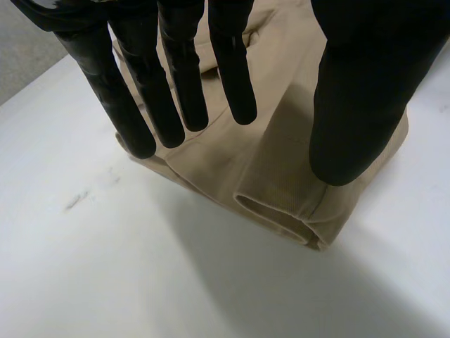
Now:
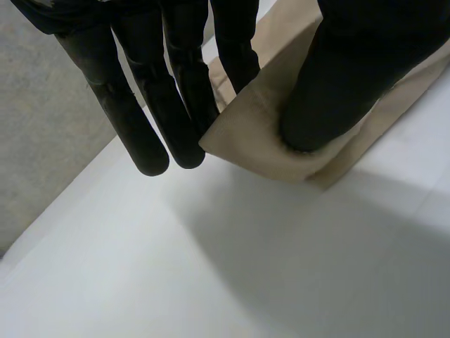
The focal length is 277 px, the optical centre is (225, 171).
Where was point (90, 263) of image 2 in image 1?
[31, 142]
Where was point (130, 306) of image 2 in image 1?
[52, 155]
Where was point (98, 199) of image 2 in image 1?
[38, 108]
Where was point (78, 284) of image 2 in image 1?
[23, 152]
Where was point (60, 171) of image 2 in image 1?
[6, 84]
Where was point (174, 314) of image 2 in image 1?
[71, 155]
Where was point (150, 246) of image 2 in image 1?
[66, 132]
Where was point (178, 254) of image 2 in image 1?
[79, 134]
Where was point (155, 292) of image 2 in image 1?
[64, 149]
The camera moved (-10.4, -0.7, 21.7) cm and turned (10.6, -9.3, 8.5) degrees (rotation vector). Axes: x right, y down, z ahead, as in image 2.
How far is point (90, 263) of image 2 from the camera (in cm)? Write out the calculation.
In image 1: (31, 142)
Lens distortion: small
Without the rotation = (31, 142) rotated by (-10.6, 9.3, -8.5) degrees = (92, 217)
Shift in y = 217 - 263 = -46 px
Pixels from centre = 217 - 171 = 46 px
Depth = (focal length * move down - pixels from centre * move ahead) / shift = (277 * (-0.7) - 46 * 21.7) / (-46) = (-193.9 - 998.2) / (-46) = -1192.1 / (-46) = 25.9 cm
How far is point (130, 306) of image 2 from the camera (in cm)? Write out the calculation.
In image 1: (52, 155)
Lens distortion: small
Without the rotation = (52, 155) rotated by (-10.6, 9.3, -8.5) degrees = (110, 227)
Shift in y = 227 - 306 = -79 px
Pixels from centre = 227 - 171 = 56 px
Depth = (focal length * move down - pixels from centre * move ahead) / shift = (277 * (-0.7) - 56 * 21.7) / (-79) = (-193.9 - 1215.2) / (-79) = -1409.1 / (-79) = 17.8 cm
